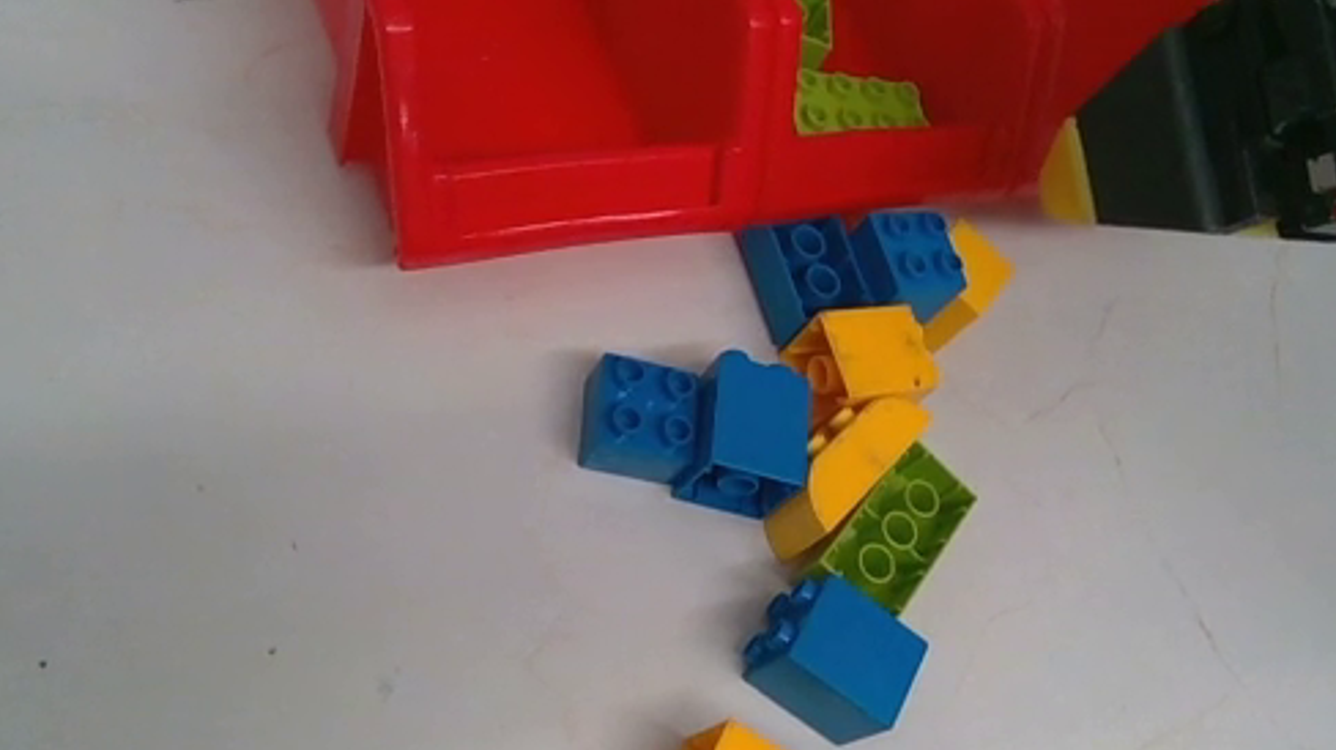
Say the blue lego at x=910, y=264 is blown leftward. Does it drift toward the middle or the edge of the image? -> The middle.
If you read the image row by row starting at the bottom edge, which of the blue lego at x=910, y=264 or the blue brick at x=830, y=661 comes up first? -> The blue brick.
